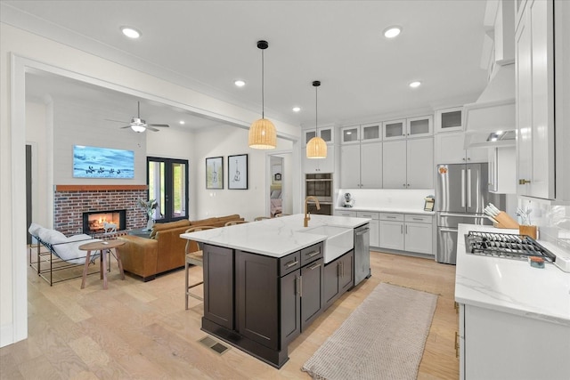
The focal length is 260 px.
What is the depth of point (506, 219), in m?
2.775
